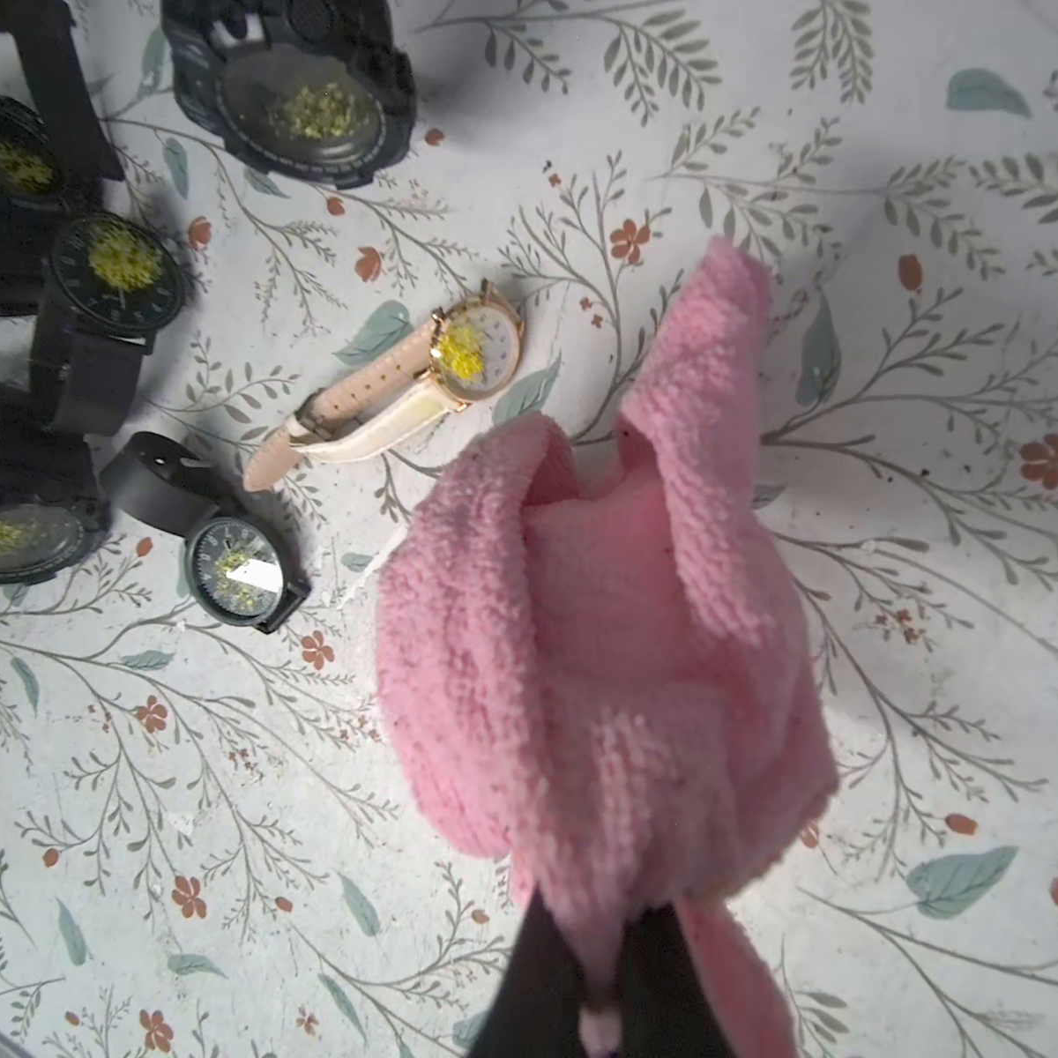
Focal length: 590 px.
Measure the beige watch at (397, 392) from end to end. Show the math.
Physical size ≈ 11.6 cm
Opposite edges: (243, 482), (521, 320)
Size in pixels = sqrt((521 - 243)^2 + (482 - 320)^2) = 322 px
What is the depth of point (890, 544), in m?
0.181
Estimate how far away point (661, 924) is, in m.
0.072
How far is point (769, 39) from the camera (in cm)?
18.2
